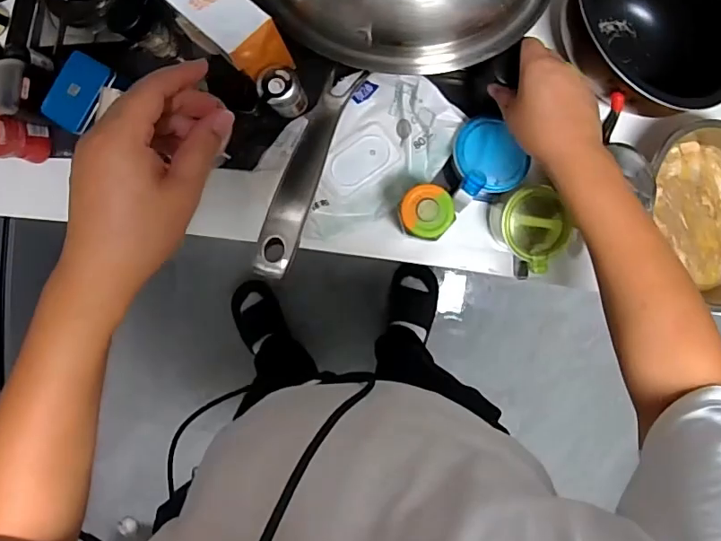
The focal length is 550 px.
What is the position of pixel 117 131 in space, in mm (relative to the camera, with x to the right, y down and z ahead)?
(-139, -83, 291)

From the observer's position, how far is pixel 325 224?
0.649 m

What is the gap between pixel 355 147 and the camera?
64.5 cm

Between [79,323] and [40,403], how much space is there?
6.0 cm

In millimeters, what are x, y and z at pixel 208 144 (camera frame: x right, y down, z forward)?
(-95, -81, 332)

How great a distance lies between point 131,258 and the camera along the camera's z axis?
12.04 inches

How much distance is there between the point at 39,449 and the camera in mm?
293

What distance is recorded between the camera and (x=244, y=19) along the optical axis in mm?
493

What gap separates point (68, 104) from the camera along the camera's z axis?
1.756ft

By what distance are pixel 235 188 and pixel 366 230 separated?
16.7 cm

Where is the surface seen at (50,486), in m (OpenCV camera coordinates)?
(-0.201, 0.139, 0.298)

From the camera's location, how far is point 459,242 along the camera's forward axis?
0.676m

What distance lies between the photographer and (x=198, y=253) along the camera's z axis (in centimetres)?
153.8

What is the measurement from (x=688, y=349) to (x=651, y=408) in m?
0.061

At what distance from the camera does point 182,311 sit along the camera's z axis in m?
1.581
